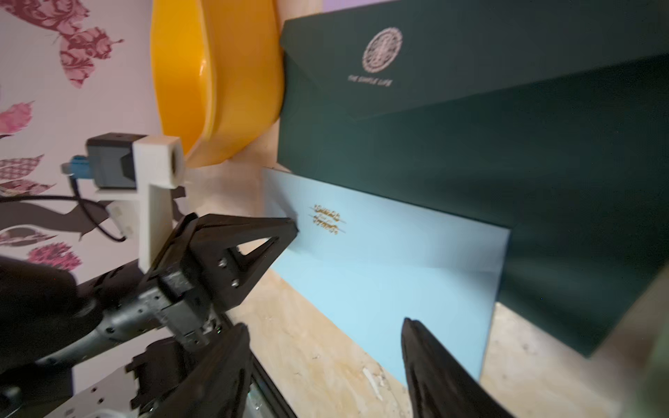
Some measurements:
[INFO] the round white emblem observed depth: 123 millimeters
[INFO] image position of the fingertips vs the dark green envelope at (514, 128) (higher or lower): lower
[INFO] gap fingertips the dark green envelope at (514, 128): 105 millimeters
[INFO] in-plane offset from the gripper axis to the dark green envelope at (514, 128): right by 71 millimeters and up by 71 millimeters
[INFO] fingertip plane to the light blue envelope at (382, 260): 56 millimeters
